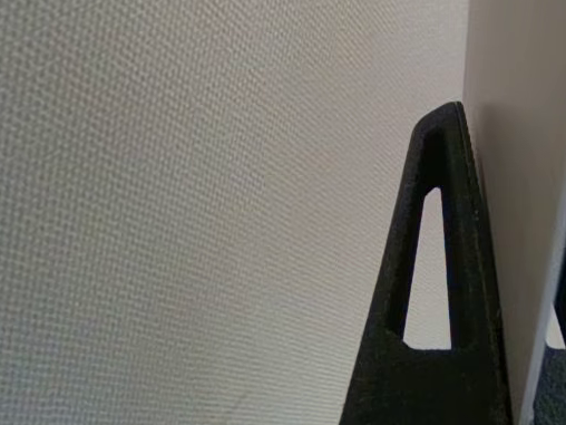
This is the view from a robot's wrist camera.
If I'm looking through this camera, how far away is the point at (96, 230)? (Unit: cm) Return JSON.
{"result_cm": 17.0}
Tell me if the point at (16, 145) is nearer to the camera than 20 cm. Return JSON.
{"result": true}
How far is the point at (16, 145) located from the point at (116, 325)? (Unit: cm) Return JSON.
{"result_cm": 5.5}
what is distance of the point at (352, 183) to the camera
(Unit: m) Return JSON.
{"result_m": 0.247}
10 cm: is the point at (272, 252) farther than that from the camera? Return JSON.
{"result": true}
